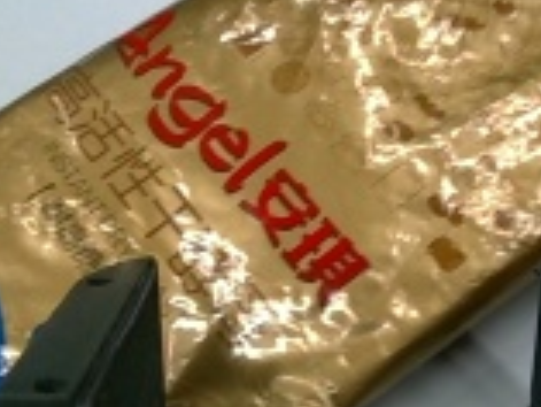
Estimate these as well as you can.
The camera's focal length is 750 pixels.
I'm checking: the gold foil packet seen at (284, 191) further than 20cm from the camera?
no

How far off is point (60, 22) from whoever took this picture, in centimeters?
19.8cm.

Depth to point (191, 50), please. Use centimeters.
13.1cm.

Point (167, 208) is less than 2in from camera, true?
no

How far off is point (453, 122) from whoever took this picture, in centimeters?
Maybe 11.6cm.

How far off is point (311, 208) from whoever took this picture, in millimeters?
111mm from the camera.

